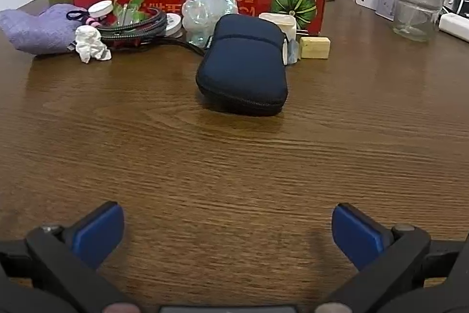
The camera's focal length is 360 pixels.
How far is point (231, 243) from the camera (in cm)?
17.8
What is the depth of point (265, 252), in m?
0.17
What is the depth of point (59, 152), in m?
0.23
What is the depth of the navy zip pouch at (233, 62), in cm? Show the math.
True size: about 6.8 cm
Opposite edges: (203, 57), (286, 72)
Apparent size = sqrt((286 - 203)^2 + (72 - 57)^2) = 84 px
Depth = focal length * true size / apparent size = 360 * 6.8 / 84 = 29.1 cm
